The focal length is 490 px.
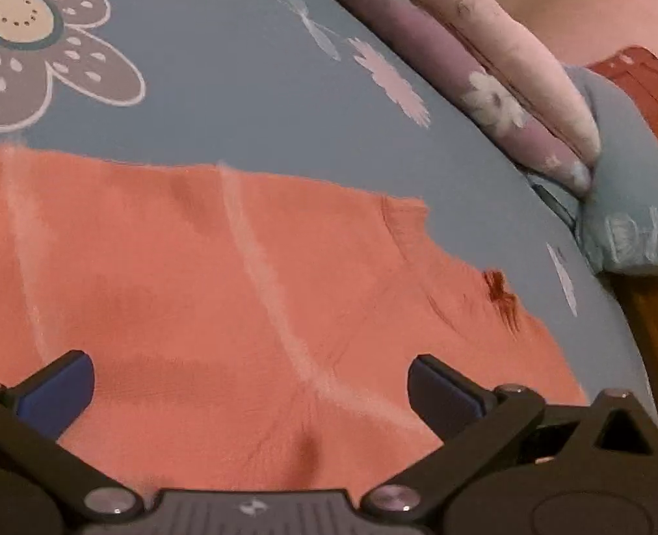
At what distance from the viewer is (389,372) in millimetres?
244

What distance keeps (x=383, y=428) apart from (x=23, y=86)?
23.2 centimetres

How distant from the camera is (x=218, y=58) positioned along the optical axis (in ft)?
1.017

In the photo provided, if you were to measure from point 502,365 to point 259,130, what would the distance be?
25.4cm

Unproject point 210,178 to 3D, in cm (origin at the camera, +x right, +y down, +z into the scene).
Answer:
(-5.6, -4.2, 22.3)

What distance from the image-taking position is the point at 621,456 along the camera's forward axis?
0.226 ft

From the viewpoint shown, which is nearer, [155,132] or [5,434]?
[5,434]

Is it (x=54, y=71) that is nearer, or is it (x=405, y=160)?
(x=54, y=71)

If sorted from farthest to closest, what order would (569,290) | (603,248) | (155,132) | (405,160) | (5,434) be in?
1. (603,248)
2. (569,290)
3. (405,160)
4. (155,132)
5. (5,434)

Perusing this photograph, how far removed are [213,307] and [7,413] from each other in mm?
111

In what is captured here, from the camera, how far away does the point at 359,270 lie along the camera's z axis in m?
0.272

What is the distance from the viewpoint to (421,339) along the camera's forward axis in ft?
0.941

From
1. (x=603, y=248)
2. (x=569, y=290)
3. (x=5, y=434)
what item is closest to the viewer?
(x=5, y=434)

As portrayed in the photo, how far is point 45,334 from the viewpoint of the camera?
12.6 cm

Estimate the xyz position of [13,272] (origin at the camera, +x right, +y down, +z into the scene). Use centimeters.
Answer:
(-9.8, 0.2, 12.8)

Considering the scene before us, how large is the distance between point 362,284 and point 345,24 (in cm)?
48.2

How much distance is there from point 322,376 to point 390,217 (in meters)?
0.150

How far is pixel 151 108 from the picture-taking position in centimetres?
23.4

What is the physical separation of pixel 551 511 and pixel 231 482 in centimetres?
11.2

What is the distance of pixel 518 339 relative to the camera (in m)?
0.408

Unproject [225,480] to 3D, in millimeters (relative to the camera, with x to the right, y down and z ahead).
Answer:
(-31, 69, 143)

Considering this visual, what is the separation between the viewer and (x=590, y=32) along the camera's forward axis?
167.7 cm

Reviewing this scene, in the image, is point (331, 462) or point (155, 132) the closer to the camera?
point (331, 462)
